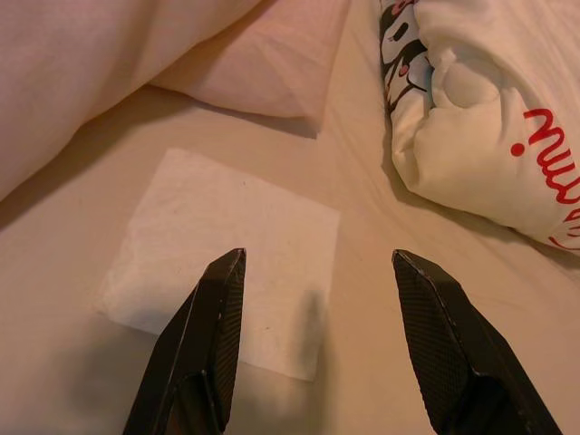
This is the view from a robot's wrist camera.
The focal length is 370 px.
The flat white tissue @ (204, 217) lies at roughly 0.18m from the camera.
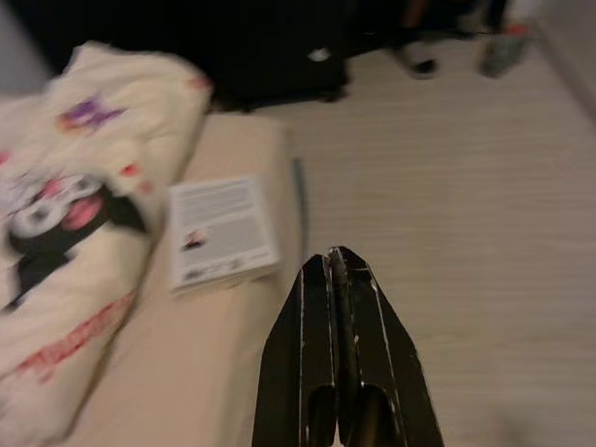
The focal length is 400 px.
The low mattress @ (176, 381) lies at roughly 0.44m from the camera.
